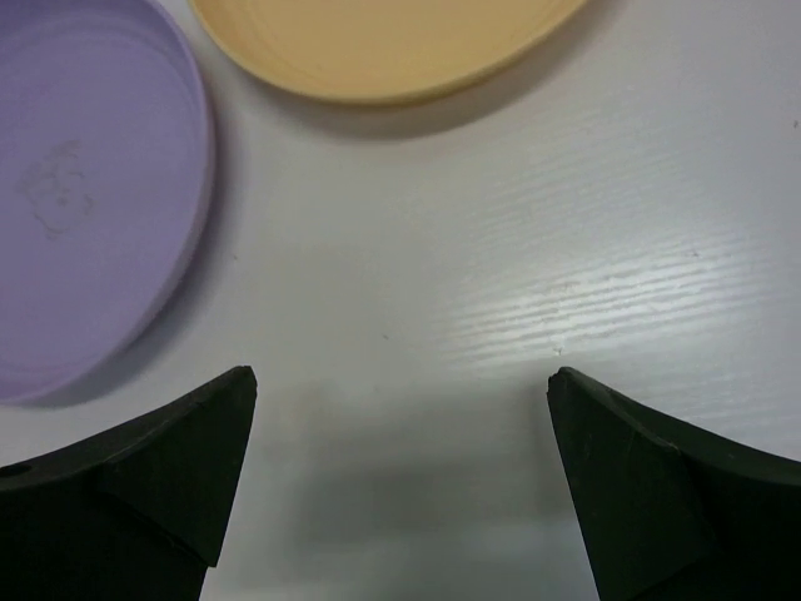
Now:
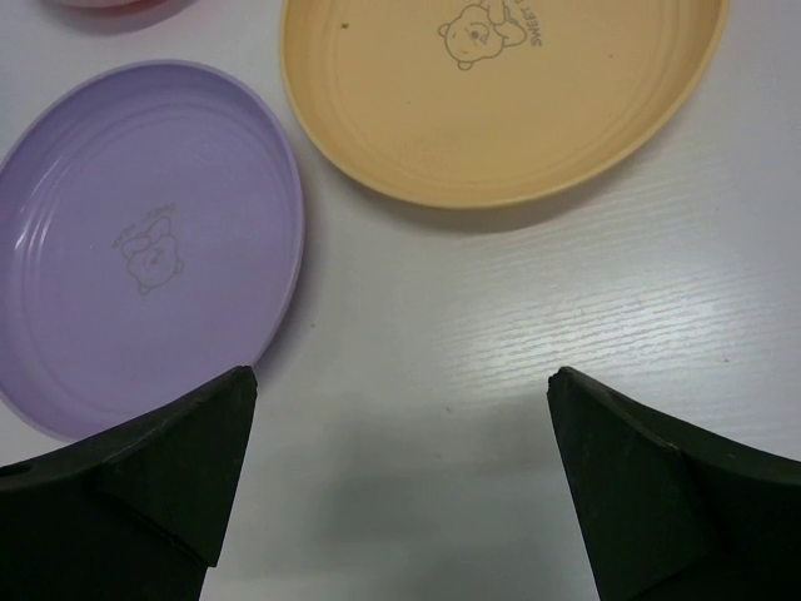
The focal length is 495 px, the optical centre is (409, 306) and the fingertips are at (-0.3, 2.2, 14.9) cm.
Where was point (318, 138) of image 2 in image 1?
[223, 39]
